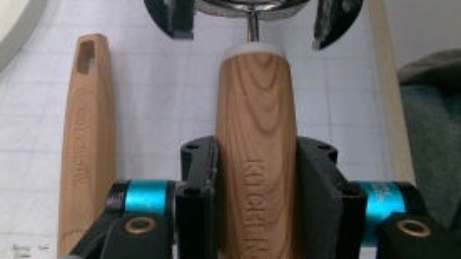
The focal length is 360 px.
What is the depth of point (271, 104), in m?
0.085
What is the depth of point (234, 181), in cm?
8.0
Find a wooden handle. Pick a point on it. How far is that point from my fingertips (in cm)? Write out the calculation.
Where the fingertips would meet: pixel (251, 173), depth ≈ 11.4 cm
Wooden handle: pixel (89, 131), depth ≈ 15.8 cm
Forward = object depth - fingertip depth = 15.8 - 11.4 = 4.4 cm
Right of the fingertips ≈ -6.7 cm
Down from the fingertips ≈ -1.6 cm
Total distance = √(forward² + right² + down²) = √(4.4² + (-6.7)² + (-1.6)²) = 8.2 cm
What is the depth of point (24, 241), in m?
0.158
